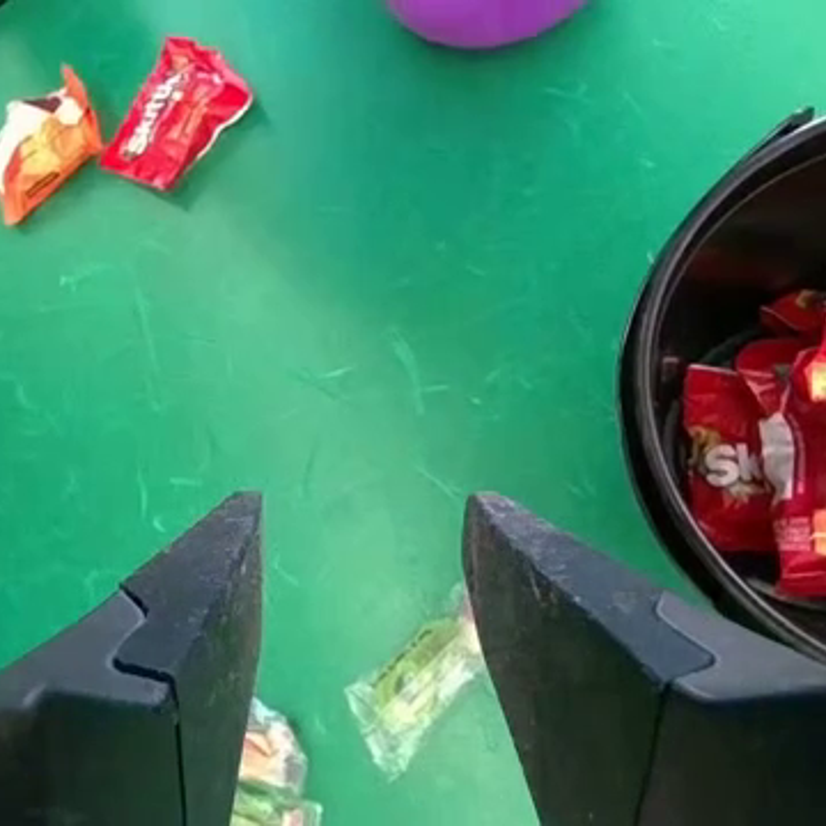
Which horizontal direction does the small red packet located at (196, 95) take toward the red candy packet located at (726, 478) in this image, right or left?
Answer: Right.
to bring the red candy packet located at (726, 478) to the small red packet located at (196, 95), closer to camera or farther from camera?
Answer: Farther.
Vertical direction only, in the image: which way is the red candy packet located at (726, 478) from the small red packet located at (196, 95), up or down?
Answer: Down.
